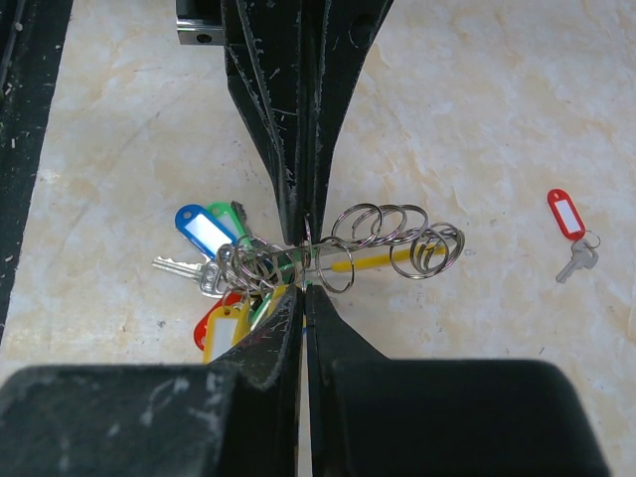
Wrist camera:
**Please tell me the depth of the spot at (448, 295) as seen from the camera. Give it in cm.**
around 29.0 cm

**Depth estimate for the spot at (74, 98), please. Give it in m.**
around 0.272 m

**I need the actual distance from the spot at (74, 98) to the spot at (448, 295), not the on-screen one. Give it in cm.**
around 30.5 cm

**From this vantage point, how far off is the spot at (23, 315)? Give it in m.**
around 0.224 m

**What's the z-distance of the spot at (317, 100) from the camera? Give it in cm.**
around 12.4 cm

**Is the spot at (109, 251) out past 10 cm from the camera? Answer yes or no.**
yes

